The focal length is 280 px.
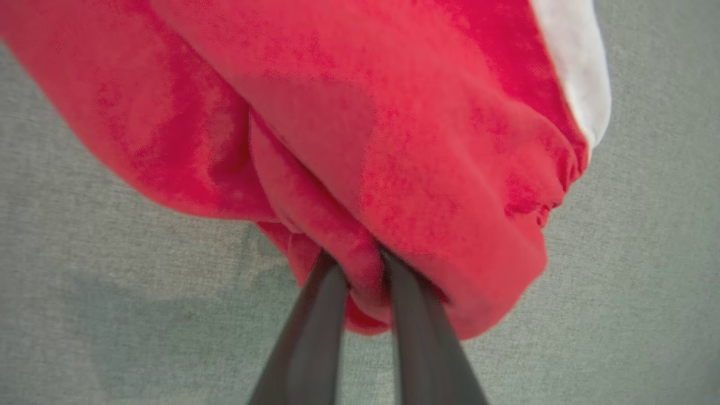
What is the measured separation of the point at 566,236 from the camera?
0.15 m

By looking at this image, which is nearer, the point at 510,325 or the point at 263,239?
the point at 263,239

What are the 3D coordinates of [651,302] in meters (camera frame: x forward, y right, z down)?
(0.177, 0.199, 0.074)

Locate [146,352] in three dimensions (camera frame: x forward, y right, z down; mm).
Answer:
(107, -86, 64)

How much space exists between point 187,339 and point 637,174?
0.26 m

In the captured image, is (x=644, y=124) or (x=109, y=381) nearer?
(x=109, y=381)

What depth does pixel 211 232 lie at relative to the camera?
0.351 feet

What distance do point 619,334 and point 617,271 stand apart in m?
0.05

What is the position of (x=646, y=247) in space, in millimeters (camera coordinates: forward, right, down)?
(169, 184, 35)

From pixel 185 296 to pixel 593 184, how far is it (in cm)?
21.2

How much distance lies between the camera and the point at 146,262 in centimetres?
10.3

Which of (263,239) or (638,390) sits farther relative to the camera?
(638,390)

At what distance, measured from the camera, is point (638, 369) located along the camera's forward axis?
0.608ft

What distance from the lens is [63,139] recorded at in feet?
0.31

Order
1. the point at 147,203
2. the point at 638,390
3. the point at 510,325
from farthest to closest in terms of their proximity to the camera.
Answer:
the point at 638,390, the point at 510,325, the point at 147,203

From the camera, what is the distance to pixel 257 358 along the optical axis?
117mm

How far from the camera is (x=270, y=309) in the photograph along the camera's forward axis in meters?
0.12

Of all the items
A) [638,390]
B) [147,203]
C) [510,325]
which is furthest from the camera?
[638,390]

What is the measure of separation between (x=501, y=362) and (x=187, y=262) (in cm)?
16.6

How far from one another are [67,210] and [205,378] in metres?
0.09

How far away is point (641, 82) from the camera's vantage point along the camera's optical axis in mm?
160

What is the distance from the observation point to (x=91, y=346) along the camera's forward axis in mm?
102
